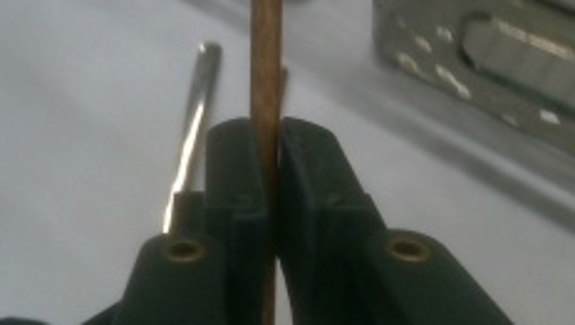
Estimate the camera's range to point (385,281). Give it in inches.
2.6 inches
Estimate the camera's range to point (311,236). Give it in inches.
2.9 inches
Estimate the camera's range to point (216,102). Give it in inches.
8.8 inches
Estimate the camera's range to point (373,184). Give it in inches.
8.1 inches
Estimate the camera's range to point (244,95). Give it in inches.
8.7 inches
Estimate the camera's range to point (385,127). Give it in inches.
8.3 inches
